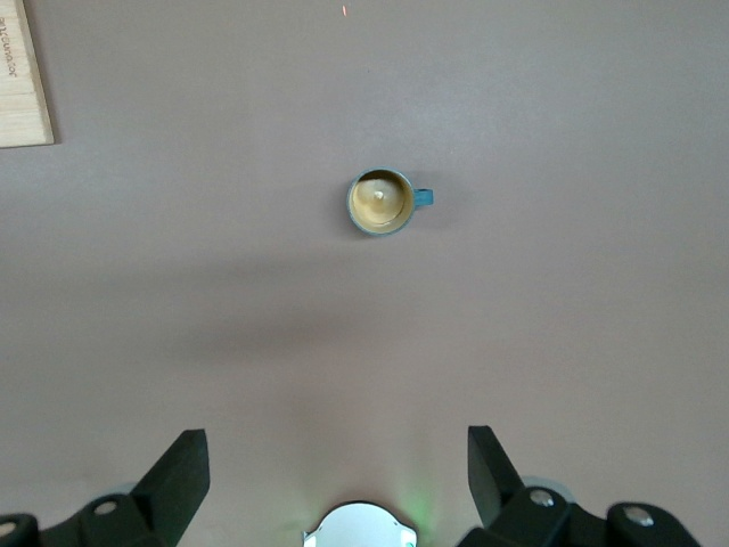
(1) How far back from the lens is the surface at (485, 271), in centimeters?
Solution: around 64.1 cm
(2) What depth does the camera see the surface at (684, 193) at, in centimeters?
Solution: around 61.3 cm
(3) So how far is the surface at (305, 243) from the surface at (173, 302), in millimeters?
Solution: around 220 mm
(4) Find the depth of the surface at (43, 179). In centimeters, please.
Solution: around 61.8 cm
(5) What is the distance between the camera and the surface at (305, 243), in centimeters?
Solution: around 63.4 cm
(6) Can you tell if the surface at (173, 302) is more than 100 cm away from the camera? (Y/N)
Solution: N
